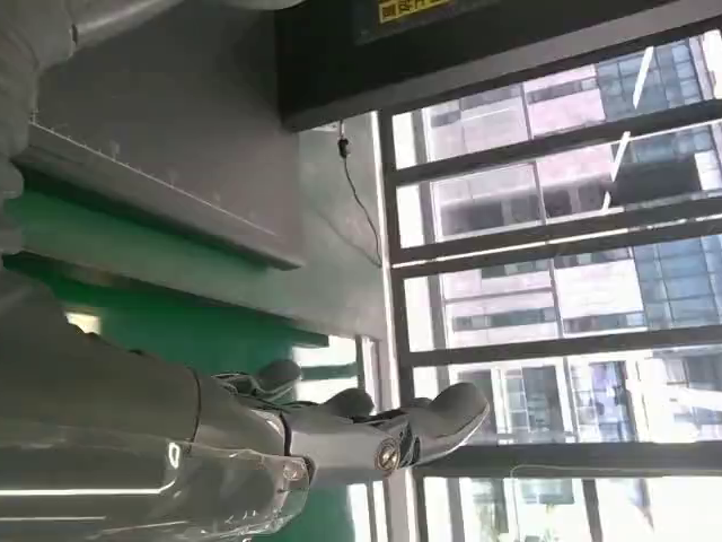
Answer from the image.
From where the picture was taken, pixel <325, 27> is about 0.426 metres away.
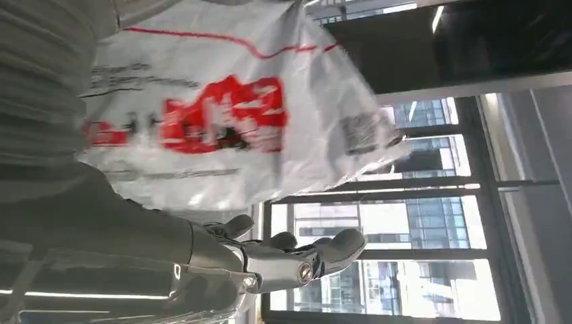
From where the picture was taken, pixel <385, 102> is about 0.400 metres away.
